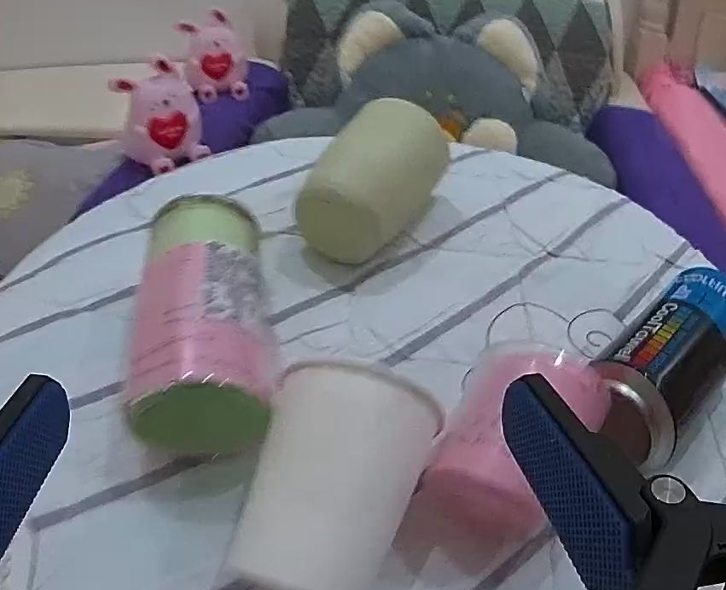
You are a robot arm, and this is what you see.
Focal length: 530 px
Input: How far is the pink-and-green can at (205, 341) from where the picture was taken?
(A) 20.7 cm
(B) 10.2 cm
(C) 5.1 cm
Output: (A)
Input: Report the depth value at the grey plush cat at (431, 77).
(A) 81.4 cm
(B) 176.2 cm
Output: (A)
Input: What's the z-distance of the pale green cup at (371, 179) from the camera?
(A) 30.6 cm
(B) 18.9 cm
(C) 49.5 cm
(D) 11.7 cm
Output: (A)
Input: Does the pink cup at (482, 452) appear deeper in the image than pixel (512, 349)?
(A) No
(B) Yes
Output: (A)
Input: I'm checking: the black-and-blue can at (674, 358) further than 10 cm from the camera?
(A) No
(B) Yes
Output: (B)
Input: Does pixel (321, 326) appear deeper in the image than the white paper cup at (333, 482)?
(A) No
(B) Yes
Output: (B)
